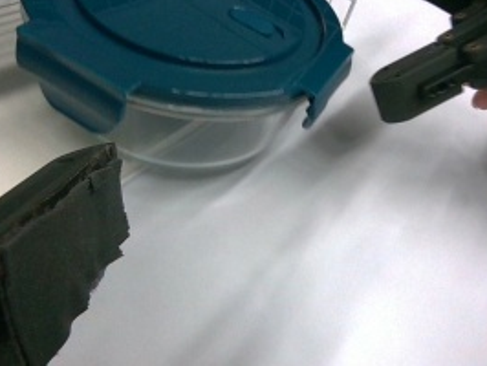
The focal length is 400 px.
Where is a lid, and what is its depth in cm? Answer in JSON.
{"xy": [173, 21], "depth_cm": 17.2}
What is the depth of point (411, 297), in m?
0.206
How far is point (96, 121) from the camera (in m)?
0.150
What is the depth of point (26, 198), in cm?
6.4
